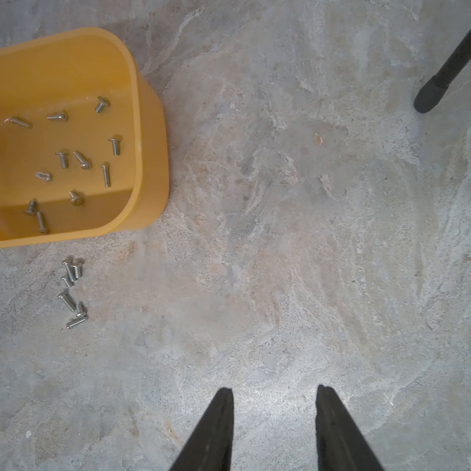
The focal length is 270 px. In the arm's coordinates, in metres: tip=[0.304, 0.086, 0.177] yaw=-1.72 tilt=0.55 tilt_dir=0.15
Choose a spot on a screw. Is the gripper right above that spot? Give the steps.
Screw: at (64, 296)
Where the gripper would land: (306, 313)
Gap right in the image ~ -0.268 m
Gap up in the image ~ 0.010 m
Image right, in the arm's axes = (cos(yaw), sin(yaw)) = (cos(-1.72), sin(-1.72)) = (-0.149, -0.989)
Image up, in the arm's axes = (-sin(yaw), cos(yaw)) = (0.989, -0.149)
Move = gap right * image right + gap up * image up = -0.268 * (-0.149, -0.989) + 0.010 * (0.989, -0.149) = (0.050, 0.264) m
Goal = tip + move = (0.304, 0.086) + (0.050, 0.264) = (0.354, 0.350) m
Distance to move = sqrt(0.050**2 + 0.264**2) = 0.269 m
Lined up (within 0.02 m)? 0.269 >= 0.02, so no
